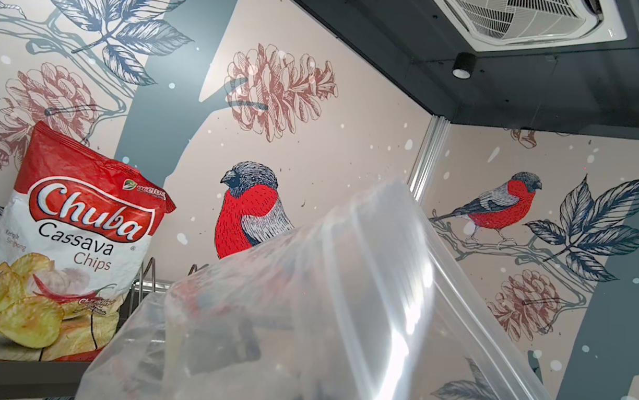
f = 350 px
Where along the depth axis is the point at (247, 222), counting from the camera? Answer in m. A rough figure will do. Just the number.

0.71

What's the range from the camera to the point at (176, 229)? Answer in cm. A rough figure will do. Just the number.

62

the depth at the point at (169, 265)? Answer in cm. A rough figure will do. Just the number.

63

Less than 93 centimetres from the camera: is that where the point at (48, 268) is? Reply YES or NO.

YES.

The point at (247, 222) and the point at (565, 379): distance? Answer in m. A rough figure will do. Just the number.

0.64

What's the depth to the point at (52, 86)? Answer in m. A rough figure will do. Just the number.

0.48

